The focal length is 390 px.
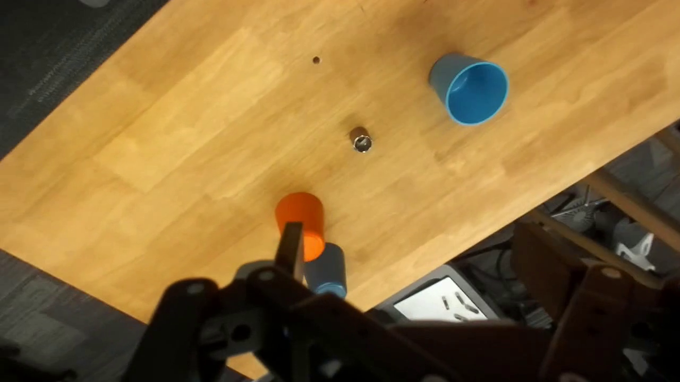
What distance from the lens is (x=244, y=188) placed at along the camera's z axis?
0.57m

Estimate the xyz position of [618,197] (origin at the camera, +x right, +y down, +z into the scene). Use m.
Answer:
(0.729, 0.011, 1.027)

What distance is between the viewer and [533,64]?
1.742 ft

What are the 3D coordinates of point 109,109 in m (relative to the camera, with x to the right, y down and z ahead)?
(-0.285, -0.103, 0.480)

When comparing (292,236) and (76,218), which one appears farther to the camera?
(76,218)

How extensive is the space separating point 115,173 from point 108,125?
0.07 meters

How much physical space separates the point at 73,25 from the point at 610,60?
50.74 inches

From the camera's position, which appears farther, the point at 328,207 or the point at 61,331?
the point at 61,331

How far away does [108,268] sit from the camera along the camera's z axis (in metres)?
0.61

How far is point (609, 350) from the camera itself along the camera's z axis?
0.08 meters

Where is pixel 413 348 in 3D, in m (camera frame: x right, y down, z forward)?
(0.014, 0.030, 0.076)

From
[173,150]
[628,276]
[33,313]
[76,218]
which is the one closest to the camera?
[628,276]

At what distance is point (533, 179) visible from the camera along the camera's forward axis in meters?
0.64

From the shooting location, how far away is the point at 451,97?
0.53m

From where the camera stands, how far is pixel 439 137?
57.2 cm

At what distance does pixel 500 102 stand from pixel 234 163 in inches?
14.04

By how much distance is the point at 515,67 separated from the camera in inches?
20.82

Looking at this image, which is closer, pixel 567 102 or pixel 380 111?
pixel 380 111

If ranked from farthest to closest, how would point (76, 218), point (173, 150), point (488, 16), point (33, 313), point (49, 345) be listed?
point (49, 345) > point (33, 313) > point (76, 218) > point (173, 150) > point (488, 16)

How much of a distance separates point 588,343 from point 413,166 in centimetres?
52.2

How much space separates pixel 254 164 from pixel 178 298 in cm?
46.4

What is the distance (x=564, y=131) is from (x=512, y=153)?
0.270ft

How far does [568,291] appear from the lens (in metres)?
0.13
